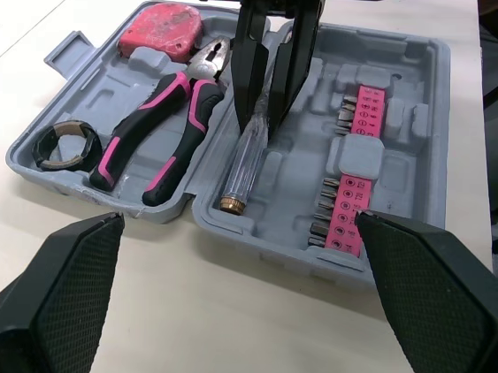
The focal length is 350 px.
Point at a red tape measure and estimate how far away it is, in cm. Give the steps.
Position in the image: (159, 29)
Edge pixels: (127, 27), (201, 35)
Span in the image = √((201 - 127)² + (35 - 27)²) = 74 px
Real span ≈ 6.2 cm
Depth = focal length · real span / span in the image = 350 · 6.2 / 74 = 29.3 cm
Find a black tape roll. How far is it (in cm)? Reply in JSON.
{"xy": [65, 143], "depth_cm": 23.1}
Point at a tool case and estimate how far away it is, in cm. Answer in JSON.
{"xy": [414, 148], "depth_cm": 20.0}
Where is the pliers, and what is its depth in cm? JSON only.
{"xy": [185, 154], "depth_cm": 20.4}
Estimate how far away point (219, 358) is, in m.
0.157
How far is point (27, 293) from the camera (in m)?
0.060
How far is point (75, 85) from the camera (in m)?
0.264
